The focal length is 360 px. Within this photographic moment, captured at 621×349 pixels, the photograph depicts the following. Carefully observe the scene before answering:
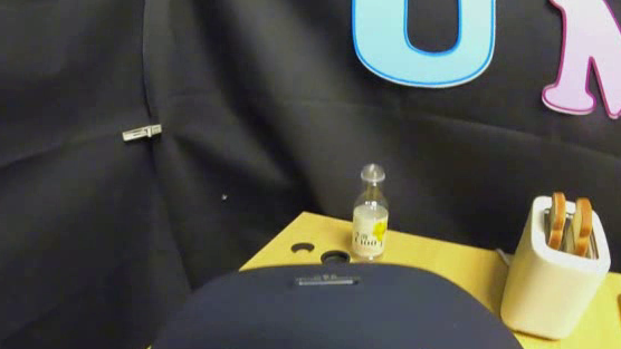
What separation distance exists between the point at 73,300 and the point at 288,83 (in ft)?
2.48

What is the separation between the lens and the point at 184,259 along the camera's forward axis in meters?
0.95

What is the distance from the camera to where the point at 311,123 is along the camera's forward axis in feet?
2.47

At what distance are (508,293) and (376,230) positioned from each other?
254mm

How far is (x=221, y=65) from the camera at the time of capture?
80.3 cm

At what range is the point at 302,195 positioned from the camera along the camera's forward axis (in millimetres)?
818

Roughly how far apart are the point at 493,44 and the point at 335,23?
0.31 metres

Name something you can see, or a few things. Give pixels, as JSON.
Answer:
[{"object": "cooker lid", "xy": [340, 328]}]

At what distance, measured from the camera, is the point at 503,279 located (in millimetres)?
548

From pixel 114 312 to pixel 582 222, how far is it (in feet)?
3.36

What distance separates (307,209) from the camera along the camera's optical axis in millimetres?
823

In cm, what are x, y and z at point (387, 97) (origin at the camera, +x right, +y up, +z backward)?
(14.8, 17.5, -67.8)

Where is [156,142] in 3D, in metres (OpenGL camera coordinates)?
(-0.402, 0.104, -0.876)

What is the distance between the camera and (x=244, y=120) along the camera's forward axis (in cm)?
82.0

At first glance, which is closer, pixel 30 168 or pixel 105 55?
pixel 30 168

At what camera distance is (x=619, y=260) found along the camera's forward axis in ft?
1.79

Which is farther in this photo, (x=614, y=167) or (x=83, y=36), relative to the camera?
(x=83, y=36)
